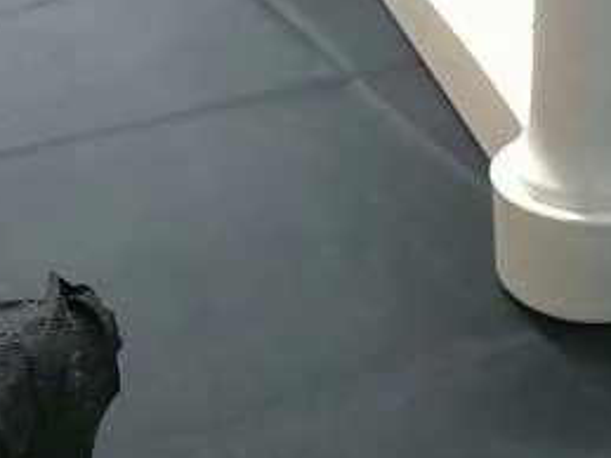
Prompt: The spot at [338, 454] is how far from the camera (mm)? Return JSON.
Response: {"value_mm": 239}

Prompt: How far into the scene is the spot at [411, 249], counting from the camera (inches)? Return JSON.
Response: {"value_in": 12.4}

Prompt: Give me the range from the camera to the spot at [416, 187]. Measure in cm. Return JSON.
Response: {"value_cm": 35.1}

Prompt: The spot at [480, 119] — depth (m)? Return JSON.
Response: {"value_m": 0.366}

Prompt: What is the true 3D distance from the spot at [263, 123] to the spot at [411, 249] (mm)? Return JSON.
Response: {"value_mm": 117}

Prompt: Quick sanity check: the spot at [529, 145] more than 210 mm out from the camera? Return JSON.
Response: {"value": true}

